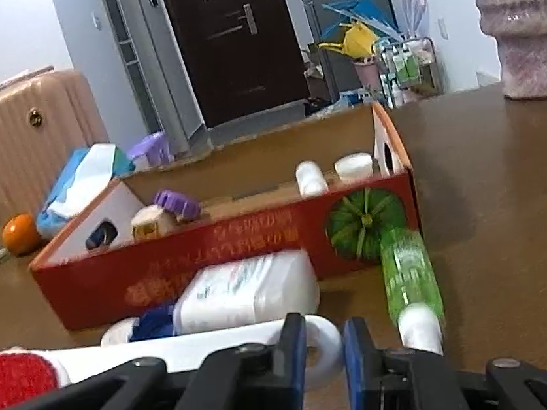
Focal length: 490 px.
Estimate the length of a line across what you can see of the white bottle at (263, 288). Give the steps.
True size ~ 9.3 cm
Endpoints: (177, 303), (316, 279)
Apparent size = sqrt((316 - 177)**2 + (303 - 279)**2) = 141 px
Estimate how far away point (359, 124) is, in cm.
53.6
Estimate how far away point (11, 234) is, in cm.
62.0
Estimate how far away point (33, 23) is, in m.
2.443
